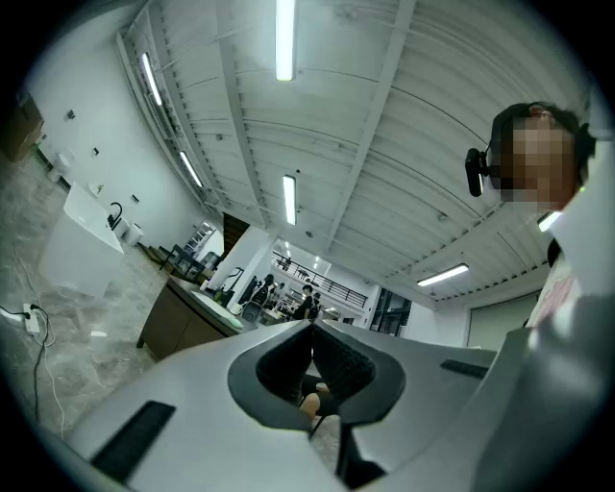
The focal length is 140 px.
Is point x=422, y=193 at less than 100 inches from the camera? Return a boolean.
true
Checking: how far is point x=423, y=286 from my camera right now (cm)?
I'd estimate 308.4 centimeters.
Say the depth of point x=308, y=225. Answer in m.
About 3.274 meters from the camera.
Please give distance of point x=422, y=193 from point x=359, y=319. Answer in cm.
Close to 600.5 centimeters.
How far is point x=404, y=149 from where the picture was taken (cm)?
Close to 119.1 centimeters.
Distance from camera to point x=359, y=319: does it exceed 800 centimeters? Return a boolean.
false
